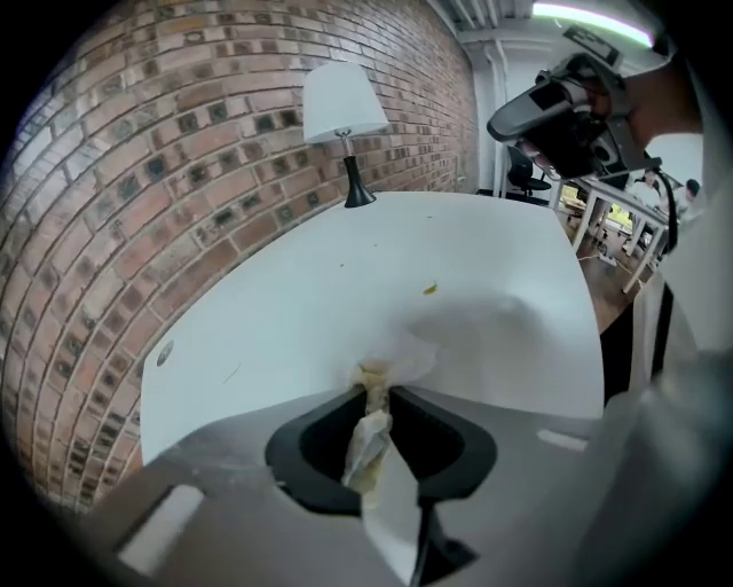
Prompt: Find the real distance, not the image one, between the small yellow crumb at (432, 289) and the table at (286, 298).
Response: 7.1 in

Prompt: Verify: the small yellow crumb at (432, 289) has smaller depth from the camera than the table at (286, 298).
Response: yes

Prompt: What's the distance between the point at (244, 337) and the point at (402, 142)?
Response: 39.1 in

